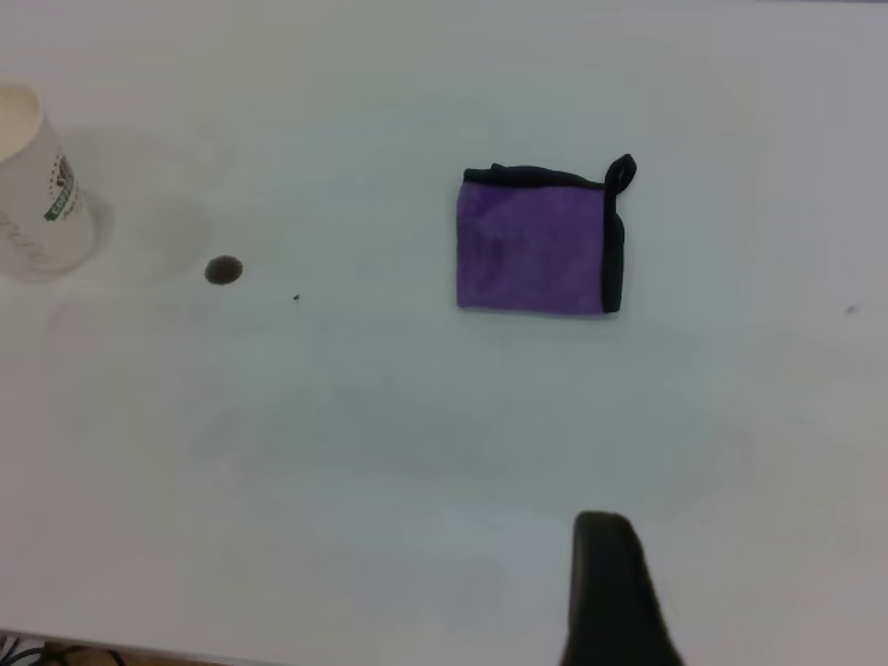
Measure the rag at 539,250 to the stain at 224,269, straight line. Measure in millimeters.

224 millimeters

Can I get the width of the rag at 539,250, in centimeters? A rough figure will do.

12 centimeters

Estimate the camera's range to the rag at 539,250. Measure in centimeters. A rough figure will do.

59 centimeters

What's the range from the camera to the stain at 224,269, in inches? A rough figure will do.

24 inches

